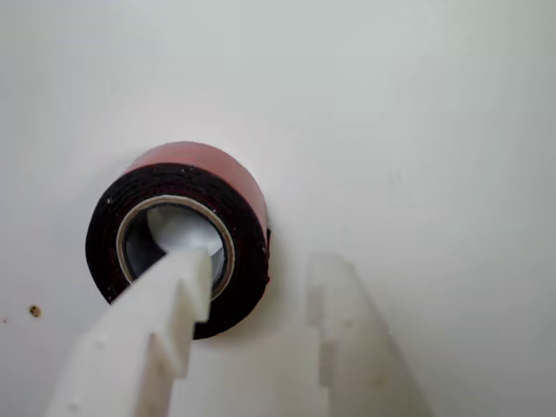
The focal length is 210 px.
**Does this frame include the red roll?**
Yes

